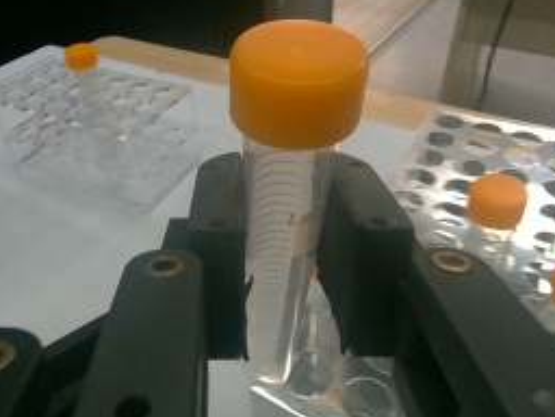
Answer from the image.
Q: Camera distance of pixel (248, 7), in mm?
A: Around 1533 mm.
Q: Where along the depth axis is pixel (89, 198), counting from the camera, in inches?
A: Around 14.9 in.
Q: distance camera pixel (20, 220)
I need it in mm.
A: Around 358 mm.
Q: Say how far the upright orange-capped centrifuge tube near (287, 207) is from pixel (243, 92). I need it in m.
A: Around 0.025 m.
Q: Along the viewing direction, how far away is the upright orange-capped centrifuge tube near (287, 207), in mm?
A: Around 82 mm.
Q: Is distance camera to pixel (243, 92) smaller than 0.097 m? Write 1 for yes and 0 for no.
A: 1
